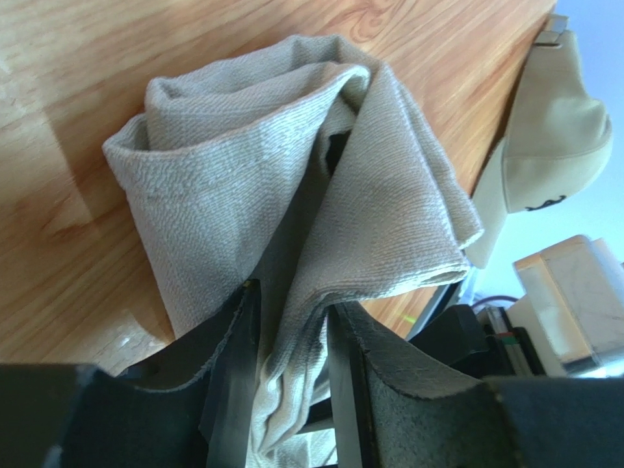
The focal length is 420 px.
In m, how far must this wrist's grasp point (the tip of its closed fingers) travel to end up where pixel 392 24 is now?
0.125

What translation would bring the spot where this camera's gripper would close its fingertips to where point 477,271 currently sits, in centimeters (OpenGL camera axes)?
(27.7, -4.1, -55.2)

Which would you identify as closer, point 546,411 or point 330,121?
point 546,411

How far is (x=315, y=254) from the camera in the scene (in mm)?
132

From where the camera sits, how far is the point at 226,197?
0.105 meters

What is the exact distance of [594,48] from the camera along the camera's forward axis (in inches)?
19.67

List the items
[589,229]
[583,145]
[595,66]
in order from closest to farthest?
1. [583,145]
2. [595,66]
3. [589,229]

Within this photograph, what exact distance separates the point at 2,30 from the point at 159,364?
0.212 ft

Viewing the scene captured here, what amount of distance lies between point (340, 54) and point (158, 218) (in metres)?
0.079

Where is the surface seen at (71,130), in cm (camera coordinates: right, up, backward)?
(-5.1, 2.2, -8.7)

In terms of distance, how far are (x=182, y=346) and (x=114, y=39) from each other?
2.60 inches

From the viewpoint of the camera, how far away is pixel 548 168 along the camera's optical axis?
448mm

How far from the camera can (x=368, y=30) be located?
0.171m

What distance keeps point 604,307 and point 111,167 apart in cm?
14.3

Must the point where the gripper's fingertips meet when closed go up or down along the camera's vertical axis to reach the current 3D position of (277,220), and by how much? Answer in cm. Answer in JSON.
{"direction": "up", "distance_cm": 2.5}

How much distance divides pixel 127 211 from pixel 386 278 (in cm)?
7.0

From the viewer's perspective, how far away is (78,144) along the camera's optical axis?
3.50 inches

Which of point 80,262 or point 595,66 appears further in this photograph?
point 595,66

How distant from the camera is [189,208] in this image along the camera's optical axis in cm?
10.0

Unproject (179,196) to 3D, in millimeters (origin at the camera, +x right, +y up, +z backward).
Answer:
(-31, 9, -98)

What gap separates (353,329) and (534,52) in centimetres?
45.2

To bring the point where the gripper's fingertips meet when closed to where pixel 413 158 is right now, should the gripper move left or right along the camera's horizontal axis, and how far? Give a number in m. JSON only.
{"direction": "right", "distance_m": 0.036}

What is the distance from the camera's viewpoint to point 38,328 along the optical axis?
0.097 meters

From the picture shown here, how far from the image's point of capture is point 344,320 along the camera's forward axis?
4.21 inches

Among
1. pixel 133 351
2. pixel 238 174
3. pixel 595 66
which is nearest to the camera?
pixel 238 174

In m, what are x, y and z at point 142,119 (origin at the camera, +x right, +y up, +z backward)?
(-0.040, 0.027, -0.097)

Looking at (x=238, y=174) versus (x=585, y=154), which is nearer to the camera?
(x=238, y=174)
